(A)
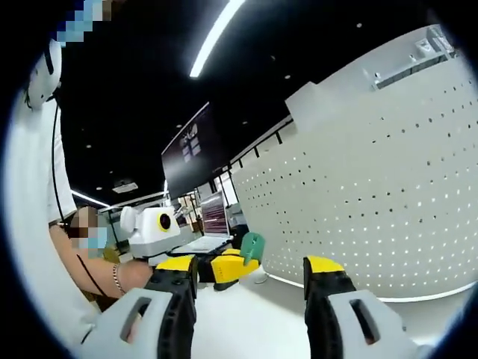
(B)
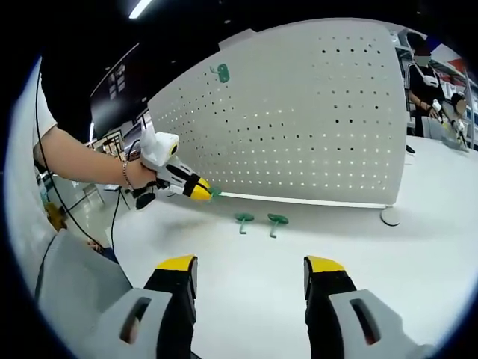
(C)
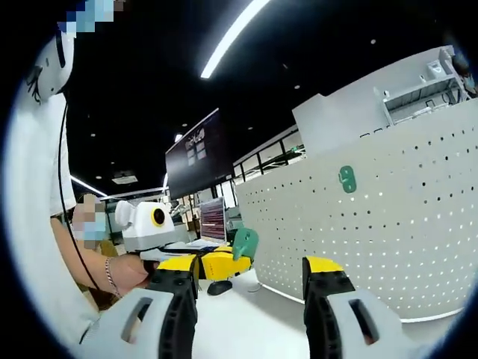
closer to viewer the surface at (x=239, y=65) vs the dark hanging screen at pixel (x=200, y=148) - the dark hanging screen at pixel (x=200, y=148)
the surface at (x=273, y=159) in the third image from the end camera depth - 0.345 m
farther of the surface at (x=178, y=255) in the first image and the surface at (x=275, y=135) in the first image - the surface at (x=275, y=135) in the first image
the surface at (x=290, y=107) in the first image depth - 2.783 m
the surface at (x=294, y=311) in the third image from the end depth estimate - 0.270 m
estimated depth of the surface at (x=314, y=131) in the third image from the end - 0.246 m
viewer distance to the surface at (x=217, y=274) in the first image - 0.141 m
